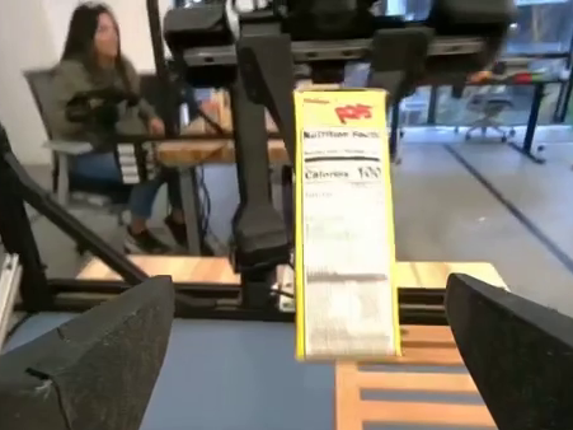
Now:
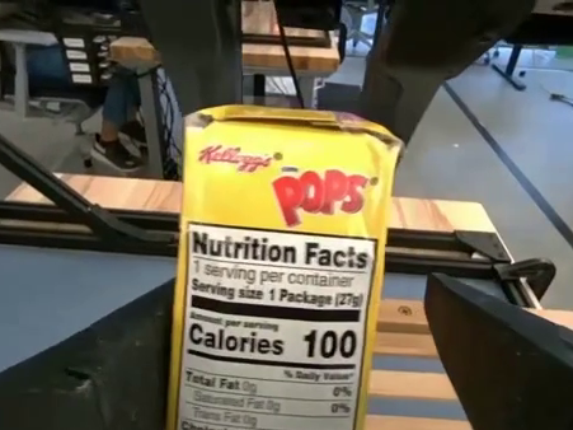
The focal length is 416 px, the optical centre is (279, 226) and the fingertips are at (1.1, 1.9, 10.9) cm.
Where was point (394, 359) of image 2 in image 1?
[420, 367]
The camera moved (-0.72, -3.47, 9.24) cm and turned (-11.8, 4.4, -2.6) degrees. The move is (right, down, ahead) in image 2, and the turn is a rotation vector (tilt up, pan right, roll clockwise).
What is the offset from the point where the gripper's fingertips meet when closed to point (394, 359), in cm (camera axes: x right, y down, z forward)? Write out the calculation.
Match in image 1: (420, 367)
Lens distortion: small
Corrected for the turn = (420, 367) rotated by (11.8, -4.4, 2.6) degrees = (375, 280)
Shift in y = 280 − 359 = -79 px
Pixels from centre = 280 − 226 = 54 px
Depth = (focal length × move down − pixels from centre × move ahead) / shift = (416 × (-3.47) − 54 × 9.24) / (-79) = (-1443.52 − 498.96) / (-79) = -1942.48 / (-79) = 24.6 cm
Right of the camera = (x − centre x) × depth / focal length = (394 − 279) × 24.6 / 416 = 6.8 cm
Down from the camera = (y − centre y) × depth / focal length = (359 − 226) × 24.6 / 416 = 7.9 cm
Offset = (right, down, depth) − fingertips = (6.8, 7.9, 24.6) − (1.1, 1.9, 10.9) = (5.7, 6.0, 13.7) cm
Between the fingers? no
